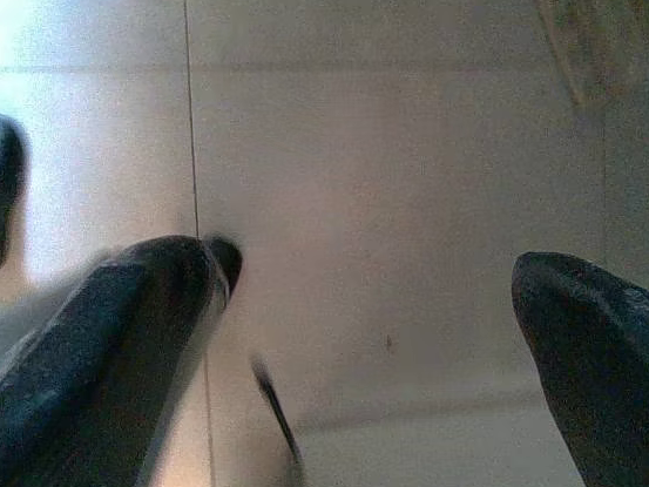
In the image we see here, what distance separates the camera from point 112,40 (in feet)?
1.852

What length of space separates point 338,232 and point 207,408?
0.291 meters

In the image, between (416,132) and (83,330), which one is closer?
(83,330)

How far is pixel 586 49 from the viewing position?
630 mm

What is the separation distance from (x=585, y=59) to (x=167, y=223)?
0.595m

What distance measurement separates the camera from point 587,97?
64.0 cm

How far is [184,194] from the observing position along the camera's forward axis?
59.5cm

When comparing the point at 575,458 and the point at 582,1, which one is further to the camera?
the point at 582,1

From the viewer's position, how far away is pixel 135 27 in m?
0.566

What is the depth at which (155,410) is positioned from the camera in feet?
0.250

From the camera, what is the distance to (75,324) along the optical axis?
2.50 inches

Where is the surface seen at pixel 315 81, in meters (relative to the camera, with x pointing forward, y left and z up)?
(0.596, 0.012, 0.206)

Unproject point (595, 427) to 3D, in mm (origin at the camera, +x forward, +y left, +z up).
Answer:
(76, -43, -29)

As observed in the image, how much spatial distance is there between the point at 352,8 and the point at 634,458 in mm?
617

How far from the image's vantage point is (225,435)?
0.642 m

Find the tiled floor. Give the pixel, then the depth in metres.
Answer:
(394, 149), 0.620 metres

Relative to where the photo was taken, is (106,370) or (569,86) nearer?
(106,370)

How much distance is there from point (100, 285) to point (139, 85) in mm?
576
